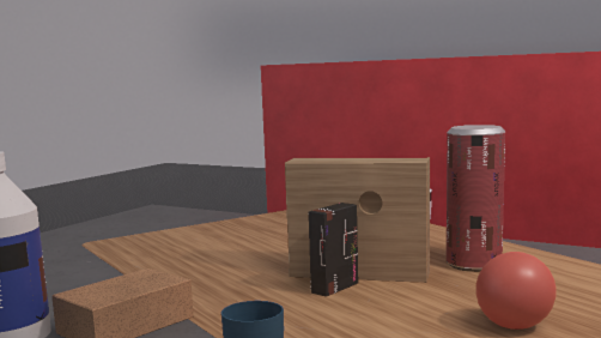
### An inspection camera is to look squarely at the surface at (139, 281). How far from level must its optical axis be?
90 deg

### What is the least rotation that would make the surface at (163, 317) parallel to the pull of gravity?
0 deg

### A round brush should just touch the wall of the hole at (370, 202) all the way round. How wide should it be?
0.022 metres

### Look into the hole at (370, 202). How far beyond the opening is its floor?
0.005 metres

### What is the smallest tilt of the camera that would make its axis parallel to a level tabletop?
8 deg

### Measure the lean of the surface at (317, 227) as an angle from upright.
0 deg

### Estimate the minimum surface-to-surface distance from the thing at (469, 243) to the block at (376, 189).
0.025 metres

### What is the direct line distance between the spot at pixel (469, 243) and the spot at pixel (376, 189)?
0.106 metres

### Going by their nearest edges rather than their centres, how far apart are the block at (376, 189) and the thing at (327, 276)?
0.004 metres

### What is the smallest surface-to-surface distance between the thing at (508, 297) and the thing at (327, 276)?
0.130 metres

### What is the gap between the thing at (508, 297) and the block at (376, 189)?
0.095 metres

